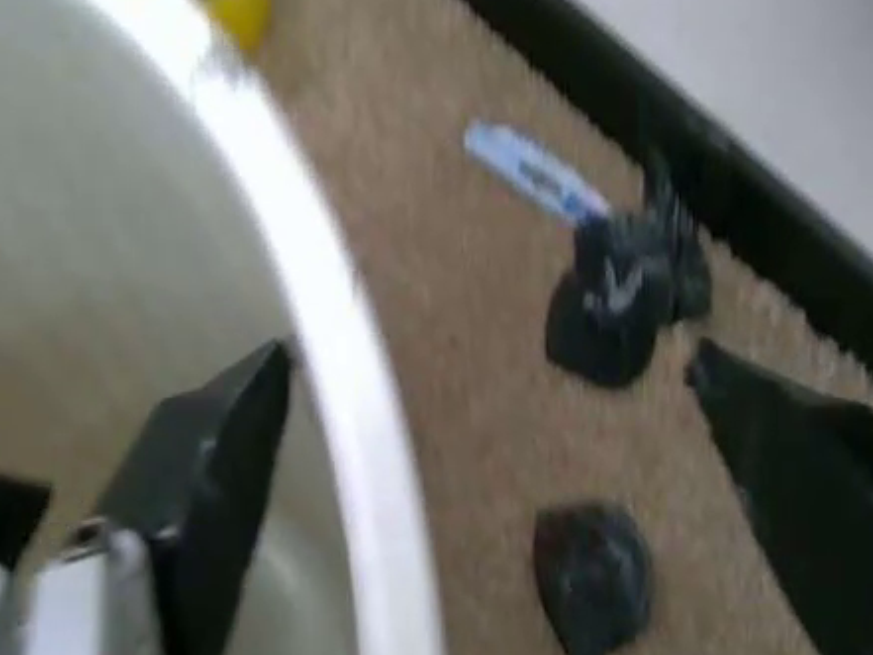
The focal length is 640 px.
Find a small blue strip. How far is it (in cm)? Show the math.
Position in the image: (535, 183)
Edges: (470, 126), (598, 216)
Size in the image = √((598 - 470)² + (216 - 126)²) = 156 px
True size ≈ 9.3 cm
Depth = focal length · true size / size in the image = 640 · 9.3 / 156 = 38.2 cm
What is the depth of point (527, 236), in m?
0.396
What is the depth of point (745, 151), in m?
0.343
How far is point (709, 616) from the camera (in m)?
0.328
